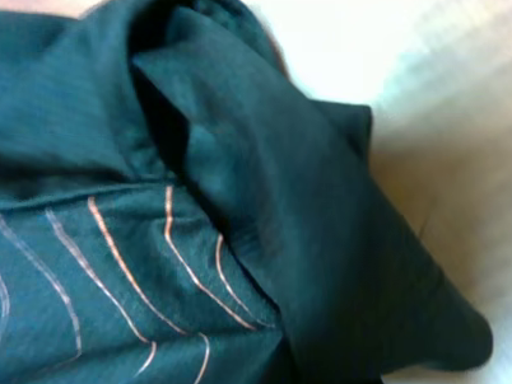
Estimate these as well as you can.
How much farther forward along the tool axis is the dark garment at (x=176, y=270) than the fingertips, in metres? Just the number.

0.021

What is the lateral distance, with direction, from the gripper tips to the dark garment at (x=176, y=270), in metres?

0.038 to the left

